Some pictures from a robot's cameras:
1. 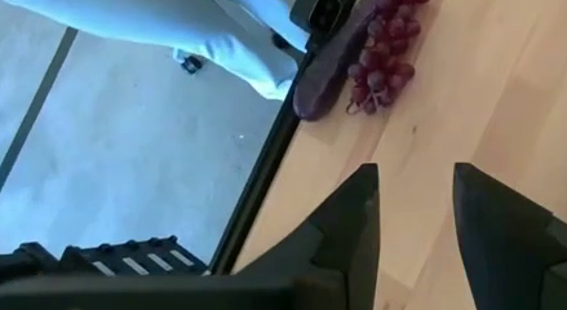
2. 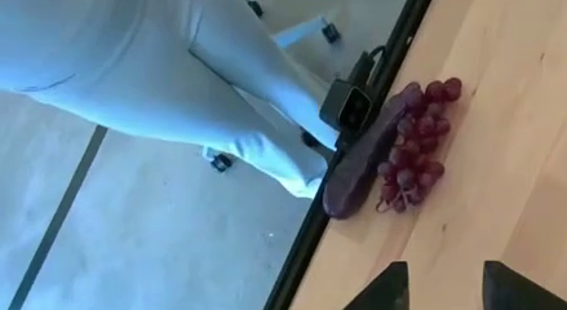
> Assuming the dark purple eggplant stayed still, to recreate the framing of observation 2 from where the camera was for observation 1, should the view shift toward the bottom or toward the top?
Toward the top.
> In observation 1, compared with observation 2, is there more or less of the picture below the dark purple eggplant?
More.
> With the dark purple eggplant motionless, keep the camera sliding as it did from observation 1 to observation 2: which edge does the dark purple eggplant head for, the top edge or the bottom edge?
The bottom edge.
